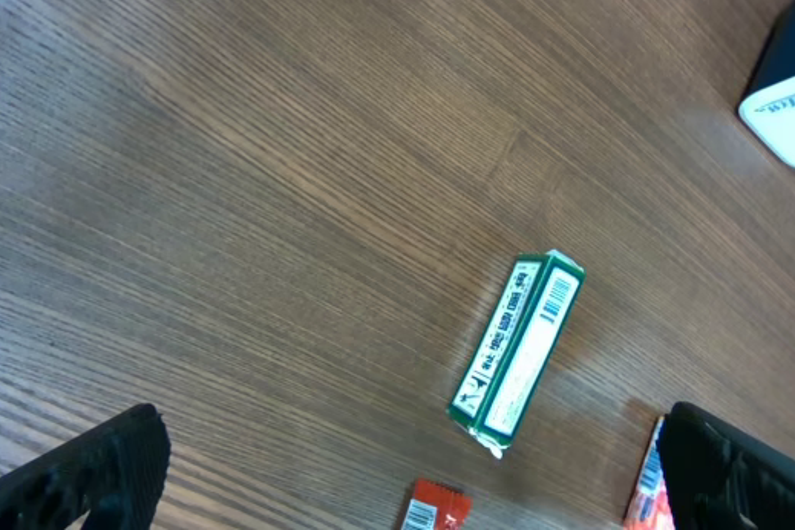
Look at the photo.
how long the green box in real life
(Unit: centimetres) 9.8 cm, roughly.
